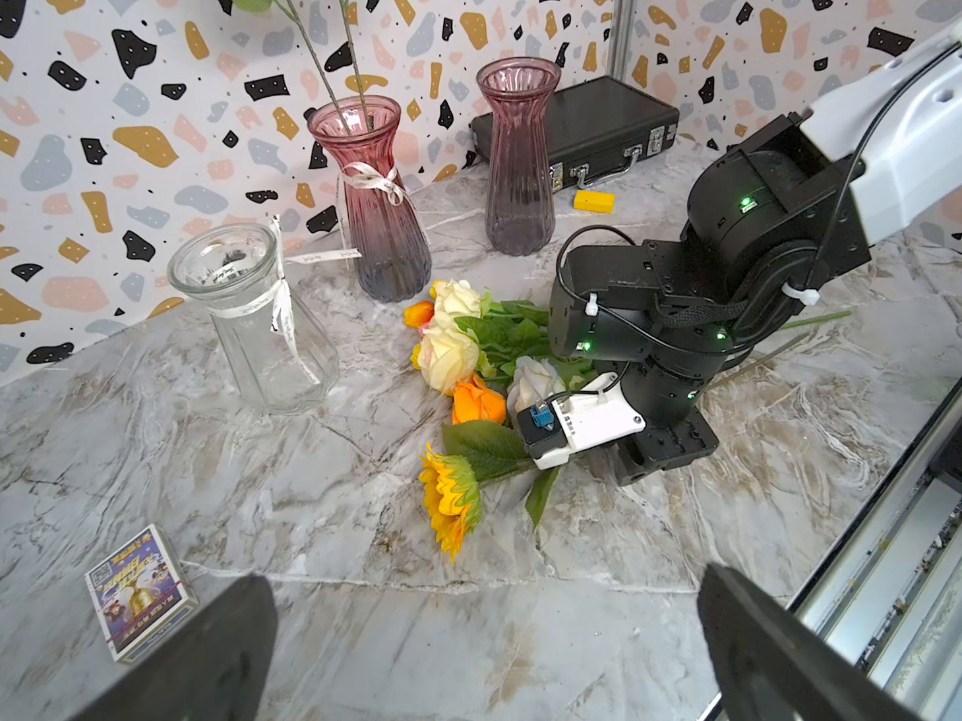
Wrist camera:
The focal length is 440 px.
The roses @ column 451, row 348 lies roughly 34.8 centimeters from the fingertips.
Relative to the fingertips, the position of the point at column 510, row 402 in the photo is higher.
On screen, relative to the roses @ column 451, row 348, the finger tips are lower.
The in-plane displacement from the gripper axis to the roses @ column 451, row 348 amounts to 3.5 centimeters to the left and 11.5 centimeters down.
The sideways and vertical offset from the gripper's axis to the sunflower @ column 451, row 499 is 2.8 centimeters to the left and 17.6 centimeters down.
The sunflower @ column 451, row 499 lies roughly 26.9 centimeters from the fingertips.
